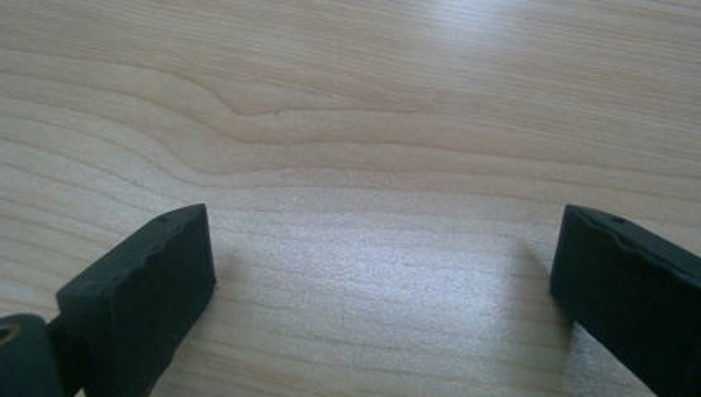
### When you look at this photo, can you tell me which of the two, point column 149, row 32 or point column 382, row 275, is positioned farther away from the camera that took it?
Point column 149, row 32

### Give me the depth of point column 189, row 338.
95mm

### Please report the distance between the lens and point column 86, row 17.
147mm

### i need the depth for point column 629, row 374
90mm

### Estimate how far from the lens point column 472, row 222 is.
108mm

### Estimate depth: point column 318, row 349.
93mm

